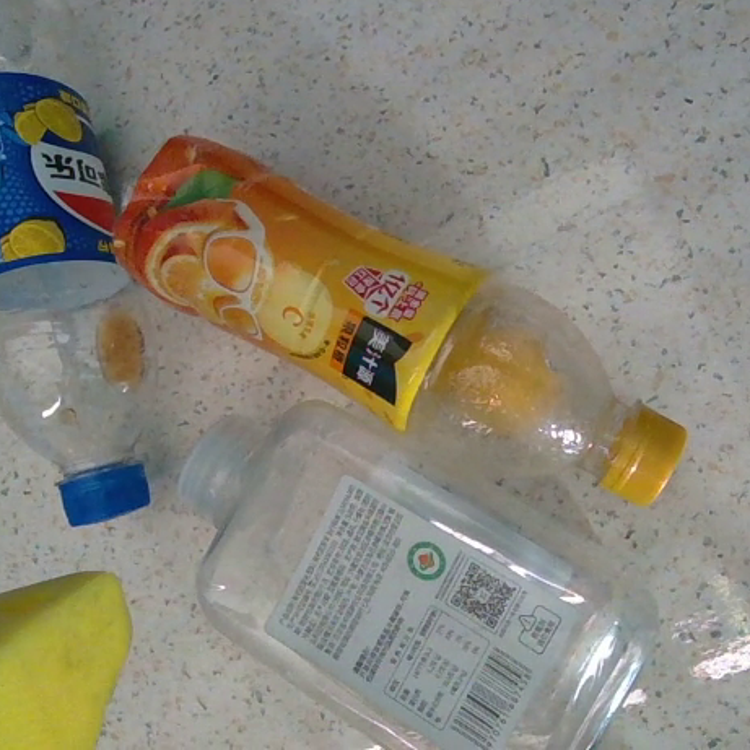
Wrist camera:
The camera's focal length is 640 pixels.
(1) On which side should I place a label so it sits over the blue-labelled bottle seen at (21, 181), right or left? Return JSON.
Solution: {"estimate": "left"}
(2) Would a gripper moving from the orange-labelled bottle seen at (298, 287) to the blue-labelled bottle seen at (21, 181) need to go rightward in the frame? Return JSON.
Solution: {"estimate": "no"}
